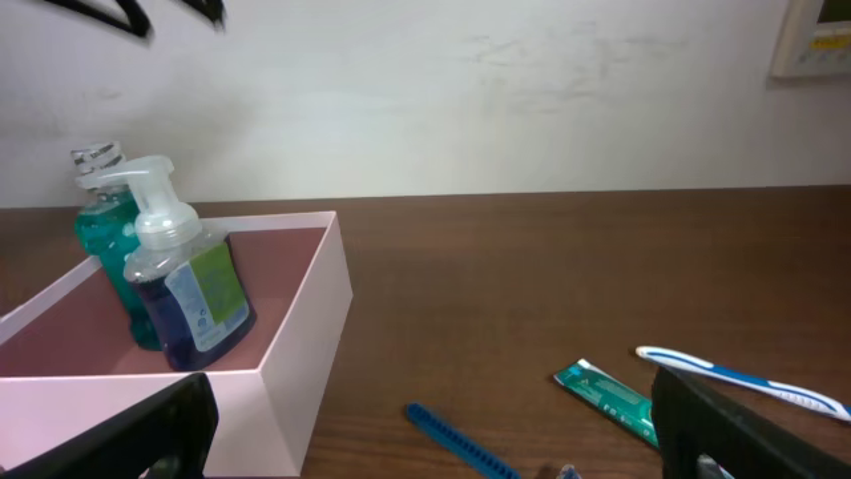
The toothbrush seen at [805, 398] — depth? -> 10.8 in, roughly.
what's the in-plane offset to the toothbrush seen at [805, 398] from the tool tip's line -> The offset is 9.7 in to the right and 5.4 in down.
